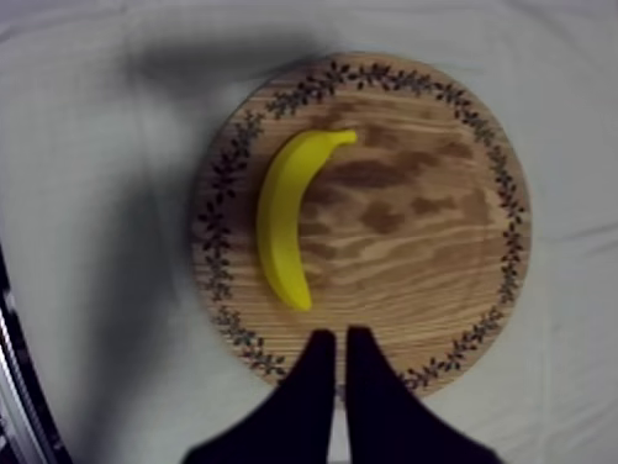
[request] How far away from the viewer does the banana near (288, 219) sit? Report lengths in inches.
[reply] Around 13.7 inches.
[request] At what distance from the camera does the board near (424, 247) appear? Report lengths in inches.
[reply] That's 15.9 inches.
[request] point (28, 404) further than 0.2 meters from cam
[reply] yep
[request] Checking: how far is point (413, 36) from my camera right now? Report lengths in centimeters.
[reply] I'd estimate 38.8 centimeters.
